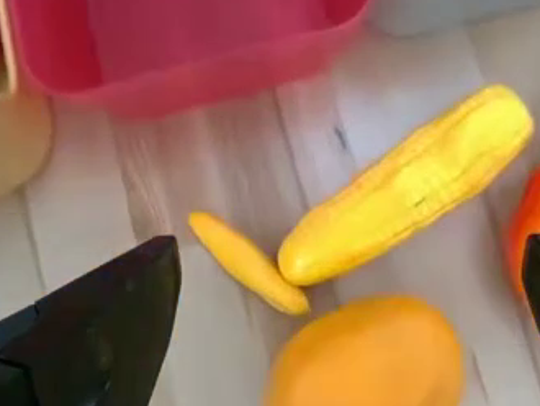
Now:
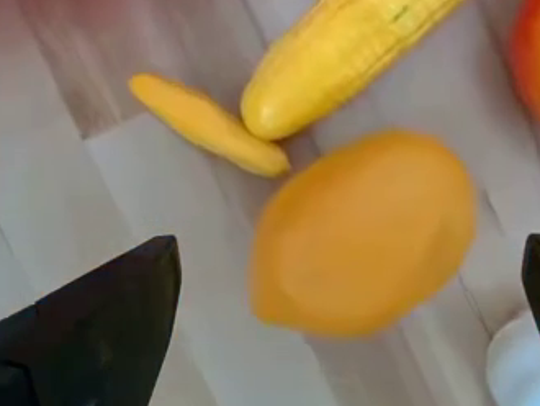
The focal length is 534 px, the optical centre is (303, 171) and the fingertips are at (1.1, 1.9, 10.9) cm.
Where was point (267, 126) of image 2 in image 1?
[298, 275]
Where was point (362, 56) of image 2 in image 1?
[384, 230]
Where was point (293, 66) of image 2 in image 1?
[327, 229]
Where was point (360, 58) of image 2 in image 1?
[382, 231]
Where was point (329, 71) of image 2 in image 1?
[356, 238]
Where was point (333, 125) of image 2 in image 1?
[351, 279]
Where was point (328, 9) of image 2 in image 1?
[362, 188]
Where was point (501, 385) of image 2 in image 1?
out of view
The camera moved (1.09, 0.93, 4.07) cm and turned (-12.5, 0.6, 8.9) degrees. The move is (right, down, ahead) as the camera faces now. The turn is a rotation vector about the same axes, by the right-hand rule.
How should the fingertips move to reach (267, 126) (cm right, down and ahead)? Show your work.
Same point in image 1: (298, 275)
Lens distortion: small
With the camera's turn undone = (298, 275) rotated by (12.5, -0.6, -8.9) degrees = (299, 158)
Shift in x = 299 − 267 = 32 px
Pixels from centre = 299 − 303 = -4 px
Depth = (focal length × move right − pixels from centre × move ahead) ÷ shift = (534 × 1.09 − (-4) × 4.07) ÷ 32 = (582.06 − (-16.28)) ÷ 32 = 598.34 ÷ 32 = 18.7 cm
Right of the camera = (x − centre x) × depth ÷ focal length = (267 − 303) × 18.7 ÷ 534 = -1.3 cm
Down from the camera = (y − centre y) × depth ÷ focal length = (126 − 171) × 18.7 ÷ 534 = -1.6 cm
From the fingertips = (right, down, depth) − fingertips = (-1.3, -1.6, 18.7) − (1.1, 1.9, 10.9) = (-2.4, -3.5, 7.8) cm
Between the fingers? no
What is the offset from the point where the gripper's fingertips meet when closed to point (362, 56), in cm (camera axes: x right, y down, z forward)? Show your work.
Same point in image 1: (384, 230)
Lens distortion: small
With the camera's turn undone = (384, 230) rotated by (12.5, -0.6, -8.9) degrees = (378, 101)
Shift in y = 101 − 56 = 45 px
Pixels from centre = 101 − 171 = -70 px
Depth = (focal length × move down − pixels from centre × move ahead) ÷ shift = (534 × 0.93 − (-70) × 4.07) ÷ 45 = (496.62 − (-284.9)) ÷ 45 = 781.52 ÷ 45 = 17.4 cm
Right of the camera = (x − centre x) × depth ÷ focal length = (362 − 303) × 17.4 ÷ 534 = 1.9 cm
Down from the camera = (y − centre y) × depth ÷ focal length = (56 − 171) × 17.4 ÷ 534 = -3.7 cm
From the fingertips = (right, down, depth) − fingertips = (1.9, -3.7, 17.4) − (1.1, 1.9, 10.9) = (0.8, -5.6, 6.5) cm
Between the fingers? no
